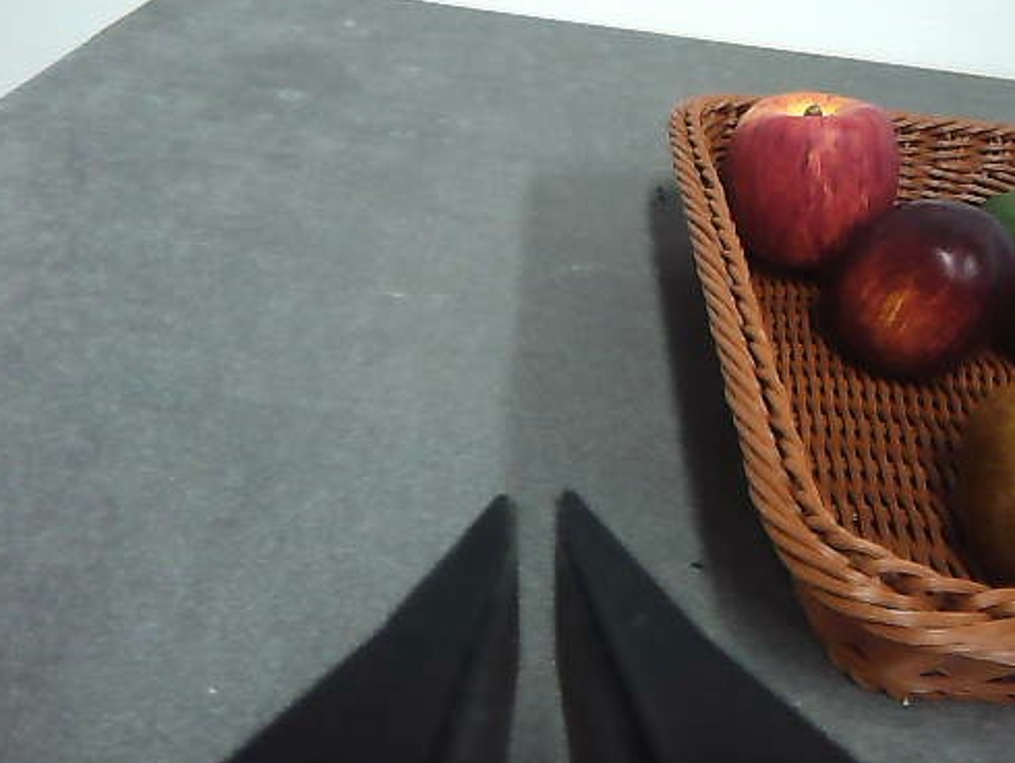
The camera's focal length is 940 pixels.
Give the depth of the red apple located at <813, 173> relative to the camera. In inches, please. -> 14.3 inches
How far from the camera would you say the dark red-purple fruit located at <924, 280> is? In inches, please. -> 12.6 inches
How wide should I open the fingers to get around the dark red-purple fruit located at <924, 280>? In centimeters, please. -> 5.6 centimeters
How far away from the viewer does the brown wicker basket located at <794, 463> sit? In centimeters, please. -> 22.4 centimeters
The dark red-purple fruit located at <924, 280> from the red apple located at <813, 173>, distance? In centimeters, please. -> 6.5 centimeters
